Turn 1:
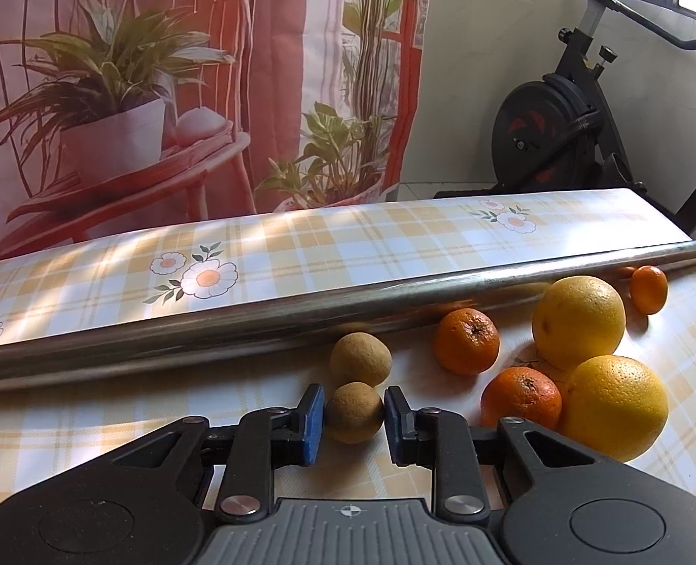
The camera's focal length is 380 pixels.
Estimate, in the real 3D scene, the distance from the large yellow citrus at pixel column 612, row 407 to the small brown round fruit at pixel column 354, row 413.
I'd say 110 mm.
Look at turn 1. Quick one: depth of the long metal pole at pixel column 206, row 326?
Maybe 171 mm.
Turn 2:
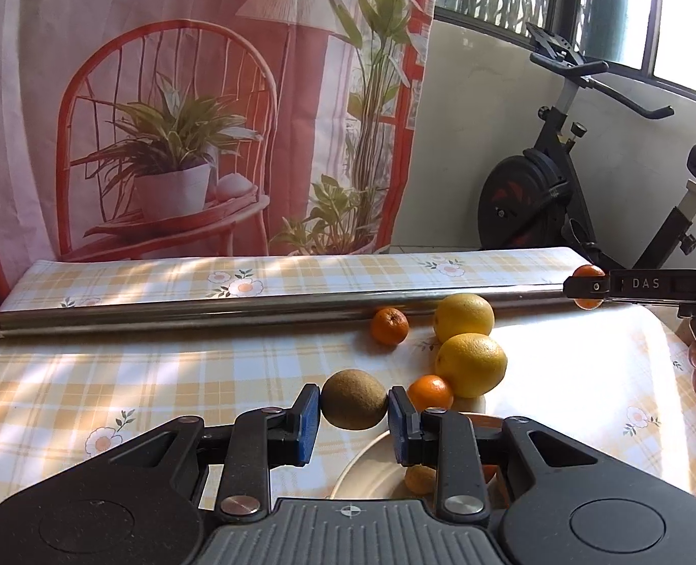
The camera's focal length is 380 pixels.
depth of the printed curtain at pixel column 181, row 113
514 mm, roughly.
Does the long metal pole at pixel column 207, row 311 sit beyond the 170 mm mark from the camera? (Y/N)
Y.
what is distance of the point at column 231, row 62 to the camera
Roughly 529 mm.
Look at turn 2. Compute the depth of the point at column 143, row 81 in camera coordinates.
The point at column 143, row 81 sits about 438 mm away.
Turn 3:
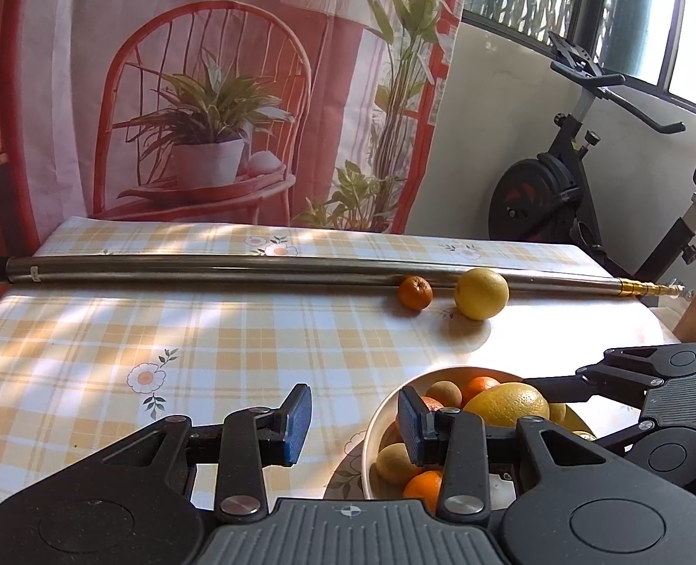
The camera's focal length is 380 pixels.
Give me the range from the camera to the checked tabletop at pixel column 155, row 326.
Approximately 296 mm.
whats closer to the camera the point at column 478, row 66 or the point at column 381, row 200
It's the point at column 381, row 200.
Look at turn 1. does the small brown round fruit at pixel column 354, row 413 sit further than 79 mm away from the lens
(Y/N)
Y.
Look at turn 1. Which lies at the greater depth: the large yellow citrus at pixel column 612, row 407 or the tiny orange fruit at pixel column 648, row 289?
The tiny orange fruit.
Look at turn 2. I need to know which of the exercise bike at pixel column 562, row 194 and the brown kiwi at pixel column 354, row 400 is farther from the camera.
The exercise bike is further.
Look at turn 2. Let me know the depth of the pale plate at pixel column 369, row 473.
The camera is 216 mm from the pale plate at pixel column 369, row 473.
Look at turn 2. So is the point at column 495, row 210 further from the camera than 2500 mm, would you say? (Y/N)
N.
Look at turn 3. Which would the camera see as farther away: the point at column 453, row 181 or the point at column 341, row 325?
My answer is the point at column 453, row 181.
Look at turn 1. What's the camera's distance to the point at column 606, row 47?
Approximately 699 mm.
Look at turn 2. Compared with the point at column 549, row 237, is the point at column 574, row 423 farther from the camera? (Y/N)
N.
